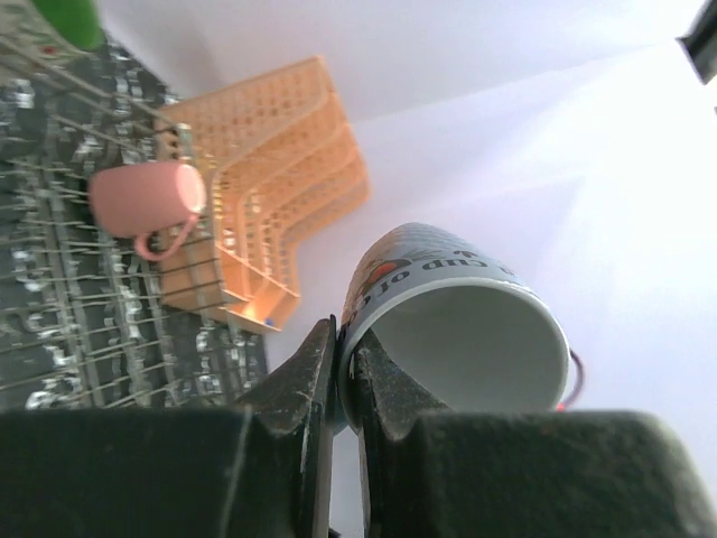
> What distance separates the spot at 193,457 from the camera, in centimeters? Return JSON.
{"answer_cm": 3.2}
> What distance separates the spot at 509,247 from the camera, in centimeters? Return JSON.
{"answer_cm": 87.0}
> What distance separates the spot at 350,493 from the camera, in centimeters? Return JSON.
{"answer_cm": 87.1}
